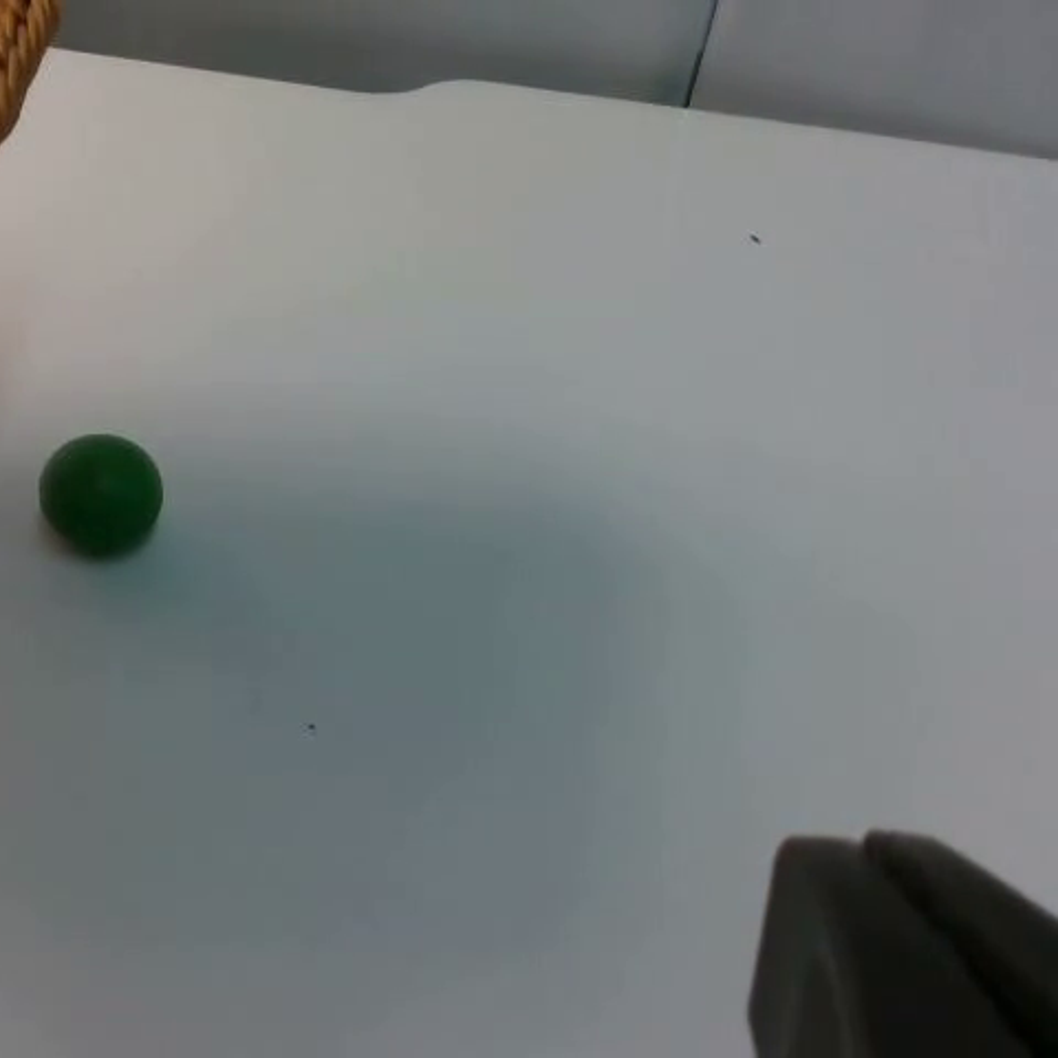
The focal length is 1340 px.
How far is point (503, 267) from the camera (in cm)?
64.0
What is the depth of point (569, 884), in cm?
42.7
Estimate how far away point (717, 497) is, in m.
0.546
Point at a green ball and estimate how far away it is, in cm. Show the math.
Location: (100, 486)
Edges: (40, 495), (162, 495)
Span in the image = 162 − 40 = 122 px
Real span ≈ 4.3 cm
Depth = focal length × real span / span in the image = 1340 × 4.3 / 122 = 47.2 cm
